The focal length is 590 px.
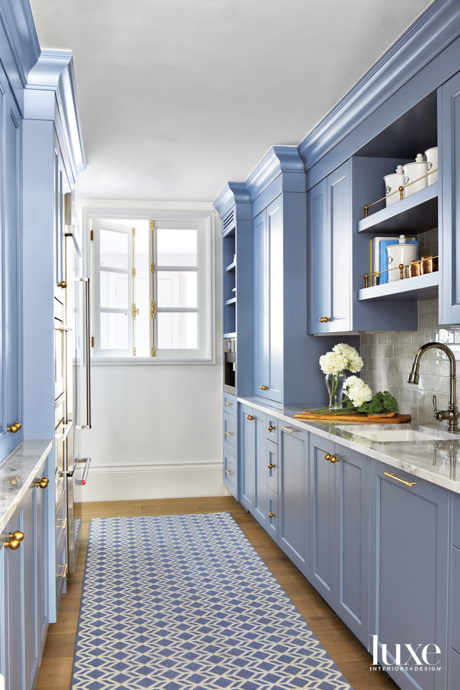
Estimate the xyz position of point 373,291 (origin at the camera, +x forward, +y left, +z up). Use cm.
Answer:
(286, -69, 26)

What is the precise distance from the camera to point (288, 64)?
2.63 metres

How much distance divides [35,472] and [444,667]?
4.40 feet

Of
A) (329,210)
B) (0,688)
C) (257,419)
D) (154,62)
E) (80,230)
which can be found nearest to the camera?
(0,688)

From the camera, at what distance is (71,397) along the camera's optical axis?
3236 millimetres

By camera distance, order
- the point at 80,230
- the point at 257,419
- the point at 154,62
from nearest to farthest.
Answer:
the point at 154,62, the point at 257,419, the point at 80,230

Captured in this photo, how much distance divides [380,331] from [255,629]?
1561mm

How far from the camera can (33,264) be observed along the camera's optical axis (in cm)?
253

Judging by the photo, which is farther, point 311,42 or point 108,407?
point 108,407

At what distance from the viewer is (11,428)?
81.8 inches

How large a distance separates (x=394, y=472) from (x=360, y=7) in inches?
65.7

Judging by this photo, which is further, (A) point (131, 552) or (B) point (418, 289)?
(A) point (131, 552)

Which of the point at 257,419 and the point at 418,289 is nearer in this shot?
the point at 418,289

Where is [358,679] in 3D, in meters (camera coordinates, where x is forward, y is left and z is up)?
(2.24, -0.48, -1.26)

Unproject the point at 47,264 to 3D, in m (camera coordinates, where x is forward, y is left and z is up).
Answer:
(2.54, 0.78, 0.34)

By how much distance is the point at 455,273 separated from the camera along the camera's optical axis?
6.81 feet

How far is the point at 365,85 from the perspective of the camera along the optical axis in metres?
2.68

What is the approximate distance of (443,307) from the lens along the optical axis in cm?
213

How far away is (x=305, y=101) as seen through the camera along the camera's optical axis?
3.03 meters

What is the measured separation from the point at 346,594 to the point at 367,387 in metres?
1.08

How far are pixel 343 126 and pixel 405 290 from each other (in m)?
1.03

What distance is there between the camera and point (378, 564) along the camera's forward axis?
2.15 meters

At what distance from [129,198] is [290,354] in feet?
7.50
